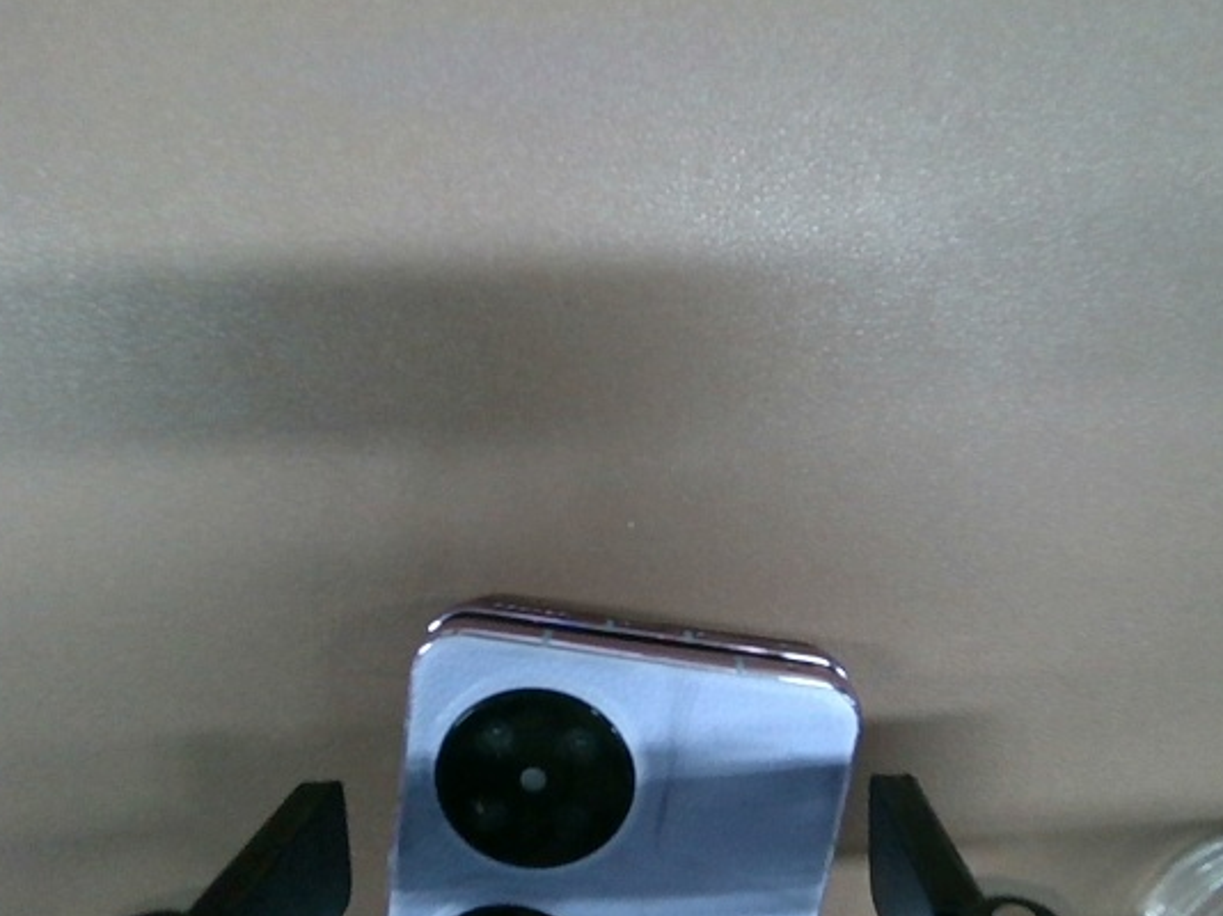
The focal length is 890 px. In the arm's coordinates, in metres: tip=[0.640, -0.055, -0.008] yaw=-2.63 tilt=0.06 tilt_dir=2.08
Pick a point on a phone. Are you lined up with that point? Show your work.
Phone: pixel (624, 786)
Spot straight below the gripper: (609, 793)
Gap right in the image ≈ 0.003 m
Gap up in the image ≈ 0.011 m
Image right, in the arm's axes = (cos(yaw), sin(yaw)) = (cos(-2.63), sin(-2.63)) = (-0.872, -0.490)
Image up, in the arm's axes = (-sin(yaw), cos(yaw)) = (0.490, -0.872)
Move = gap right · image right + gap up · image up = 0.003 · (-0.872, -0.490) + 0.011 · (0.490, -0.872) = (0.003, -0.011) m
Goal = tip + move = (0.640, -0.055) + (0.003, -0.011) = (0.643, -0.066) m
Distance to move = √(0.003² + (-0.011)²) = 0.011 m
Lined up (within 0.02 m)? 0.011 < 0.02, so yes
